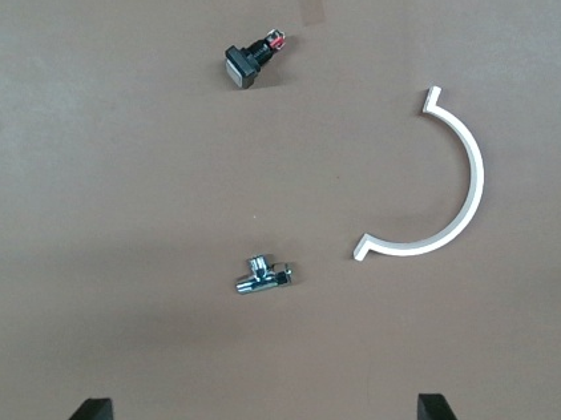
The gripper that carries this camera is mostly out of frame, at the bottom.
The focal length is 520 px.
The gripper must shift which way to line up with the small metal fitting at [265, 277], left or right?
left
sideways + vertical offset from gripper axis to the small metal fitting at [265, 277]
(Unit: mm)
left 28, down 40
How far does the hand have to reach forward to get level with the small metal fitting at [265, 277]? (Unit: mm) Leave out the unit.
384
